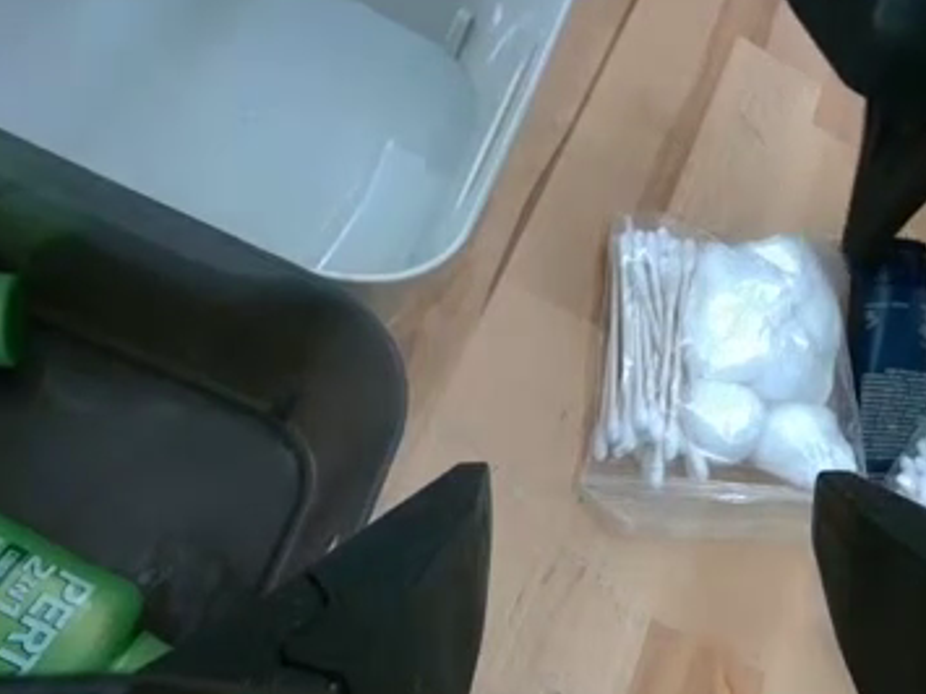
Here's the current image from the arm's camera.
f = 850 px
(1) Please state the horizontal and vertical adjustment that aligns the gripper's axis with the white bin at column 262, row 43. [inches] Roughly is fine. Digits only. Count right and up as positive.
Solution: [-4, 2]
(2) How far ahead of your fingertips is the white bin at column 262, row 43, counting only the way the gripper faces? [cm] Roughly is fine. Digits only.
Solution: 19
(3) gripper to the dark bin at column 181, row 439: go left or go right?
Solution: left
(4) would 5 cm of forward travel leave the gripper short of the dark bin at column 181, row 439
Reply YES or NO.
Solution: YES
